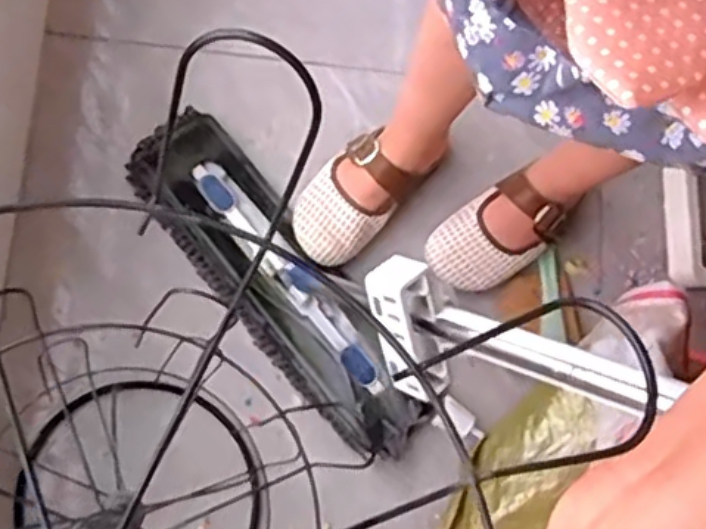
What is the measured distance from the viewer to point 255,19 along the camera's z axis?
104.2 centimetres

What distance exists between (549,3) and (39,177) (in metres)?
0.710

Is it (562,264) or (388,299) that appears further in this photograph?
(562,264)

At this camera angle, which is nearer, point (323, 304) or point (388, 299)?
point (388, 299)

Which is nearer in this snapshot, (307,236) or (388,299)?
(388,299)

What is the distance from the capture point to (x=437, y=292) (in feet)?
2.569

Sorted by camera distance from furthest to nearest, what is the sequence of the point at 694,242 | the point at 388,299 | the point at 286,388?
the point at 694,242 > the point at 286,388 > the point at 388,299

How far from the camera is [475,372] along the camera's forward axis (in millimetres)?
989

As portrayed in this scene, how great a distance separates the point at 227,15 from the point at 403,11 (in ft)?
0.726

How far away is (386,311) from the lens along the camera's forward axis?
764 millimetres

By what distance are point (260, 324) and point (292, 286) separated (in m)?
0.058

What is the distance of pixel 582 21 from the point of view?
29.2 cm

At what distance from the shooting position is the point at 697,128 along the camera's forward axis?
0.955ft

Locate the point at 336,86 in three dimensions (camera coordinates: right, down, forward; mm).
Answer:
(-21, -218, 1024)

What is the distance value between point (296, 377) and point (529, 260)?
12.07 inches

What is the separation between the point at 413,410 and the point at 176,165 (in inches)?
15.25

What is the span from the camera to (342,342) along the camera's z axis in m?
0.954

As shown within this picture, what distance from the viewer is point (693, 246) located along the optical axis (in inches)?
40.67

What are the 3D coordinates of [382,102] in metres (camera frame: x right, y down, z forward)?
(0.034, -0.196, 1.019)

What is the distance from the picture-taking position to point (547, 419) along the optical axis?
88.1 centimetres

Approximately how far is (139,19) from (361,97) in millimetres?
292

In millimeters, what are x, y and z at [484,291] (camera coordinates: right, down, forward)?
(156, 33, 1012)

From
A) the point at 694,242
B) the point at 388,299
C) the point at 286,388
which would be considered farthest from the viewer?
the point at 694,242
